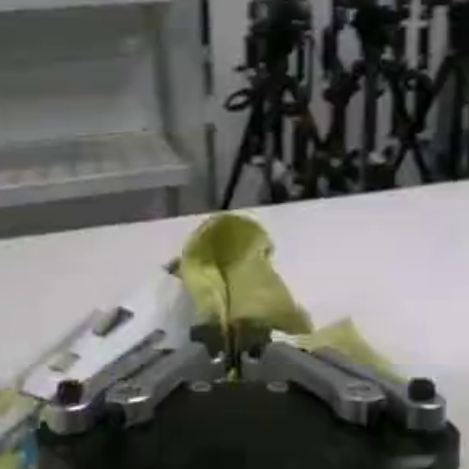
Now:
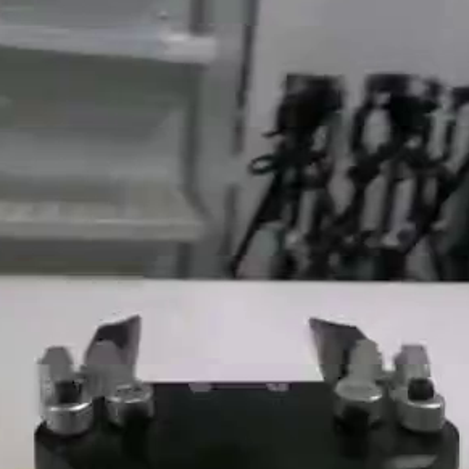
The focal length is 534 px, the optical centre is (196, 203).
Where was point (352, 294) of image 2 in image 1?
[344, 207]
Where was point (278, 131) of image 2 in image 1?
[248, 64]
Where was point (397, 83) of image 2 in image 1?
out of view
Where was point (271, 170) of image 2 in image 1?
[249, 103]
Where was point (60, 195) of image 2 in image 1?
[40, 159]
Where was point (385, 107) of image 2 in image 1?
[354, 22]
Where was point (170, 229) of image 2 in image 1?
[154, 176]
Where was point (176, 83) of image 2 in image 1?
[140, 27]
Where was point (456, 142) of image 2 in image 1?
[432, 48]
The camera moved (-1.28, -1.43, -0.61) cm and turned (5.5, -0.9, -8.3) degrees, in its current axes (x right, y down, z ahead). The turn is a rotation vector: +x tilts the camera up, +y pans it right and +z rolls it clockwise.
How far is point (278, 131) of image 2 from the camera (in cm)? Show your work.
Same point in image 1: (248, 64)
Lens distortion: small
With the camera's turn undone = (248, 64) rotated by (-5.5, 0.9, 8.3) degrees = (271, 127)
Shift in x = 271 − 278 = -7 px, too small to triangulate
Estimated depth ≈ 139.3 cm
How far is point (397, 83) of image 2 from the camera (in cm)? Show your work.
Same point in image 1: out of view, so can't triangulate
Estimated depth ≈ 128.2 cm
